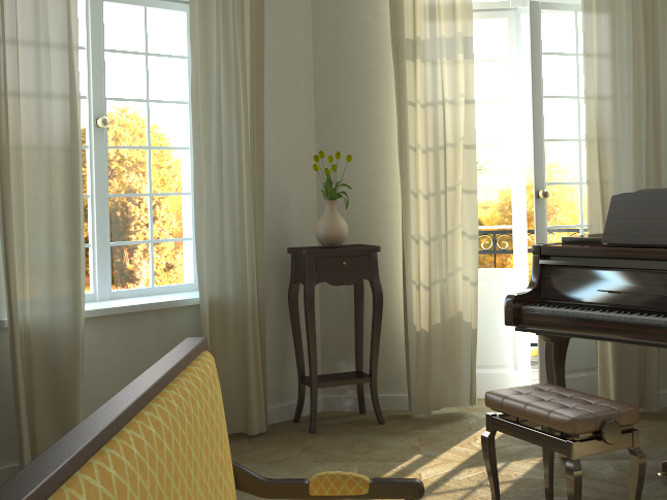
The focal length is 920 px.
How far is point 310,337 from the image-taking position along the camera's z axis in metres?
5.61

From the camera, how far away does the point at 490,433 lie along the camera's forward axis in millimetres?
4118

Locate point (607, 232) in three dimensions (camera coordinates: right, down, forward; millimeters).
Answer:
(1383, -90, 4646)

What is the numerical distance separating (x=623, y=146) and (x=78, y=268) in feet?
11.3

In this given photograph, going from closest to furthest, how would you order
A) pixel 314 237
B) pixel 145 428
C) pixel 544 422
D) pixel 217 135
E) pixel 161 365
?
pixel 145 428, pixel 161 365, pixel 544 422, pixel 217 135, pixel 314 237

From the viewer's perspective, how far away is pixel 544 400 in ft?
12.9

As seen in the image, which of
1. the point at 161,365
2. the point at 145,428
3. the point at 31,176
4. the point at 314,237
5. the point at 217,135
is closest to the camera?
the point at 145,428

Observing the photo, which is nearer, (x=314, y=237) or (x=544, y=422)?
(x=544, y=422)

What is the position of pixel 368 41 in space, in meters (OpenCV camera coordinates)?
(0.23, -1.39, 6.04)

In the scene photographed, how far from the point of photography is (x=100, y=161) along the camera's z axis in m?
5.36

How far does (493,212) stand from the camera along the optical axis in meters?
6.38

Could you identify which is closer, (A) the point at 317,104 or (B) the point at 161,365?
(B) the point at 161,365

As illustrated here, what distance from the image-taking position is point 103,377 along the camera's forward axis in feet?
16.8

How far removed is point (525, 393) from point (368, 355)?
2.17 meters

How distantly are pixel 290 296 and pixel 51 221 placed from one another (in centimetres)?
174

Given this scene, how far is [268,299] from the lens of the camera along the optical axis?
5875 millimetres

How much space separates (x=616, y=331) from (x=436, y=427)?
171 centimetres

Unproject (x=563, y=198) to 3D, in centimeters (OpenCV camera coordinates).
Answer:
(154, -35, 615)

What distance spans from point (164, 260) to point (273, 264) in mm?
689

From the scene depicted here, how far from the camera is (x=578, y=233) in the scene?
621cm

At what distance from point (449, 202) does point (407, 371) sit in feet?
3.73

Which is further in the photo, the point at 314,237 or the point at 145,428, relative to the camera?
the point at 314,237

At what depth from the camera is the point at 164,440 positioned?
1726mm
